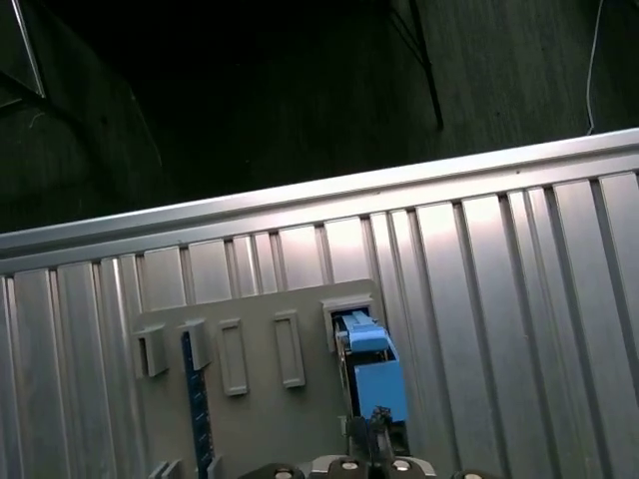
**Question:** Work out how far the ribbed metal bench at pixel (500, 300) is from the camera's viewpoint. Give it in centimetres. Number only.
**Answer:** 33

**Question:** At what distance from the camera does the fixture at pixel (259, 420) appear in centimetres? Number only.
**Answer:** 32

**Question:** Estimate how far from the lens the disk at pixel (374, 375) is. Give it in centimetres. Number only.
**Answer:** 18

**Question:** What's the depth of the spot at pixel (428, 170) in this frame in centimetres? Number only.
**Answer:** 34

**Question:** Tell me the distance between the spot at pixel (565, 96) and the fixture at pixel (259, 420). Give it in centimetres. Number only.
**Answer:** 127

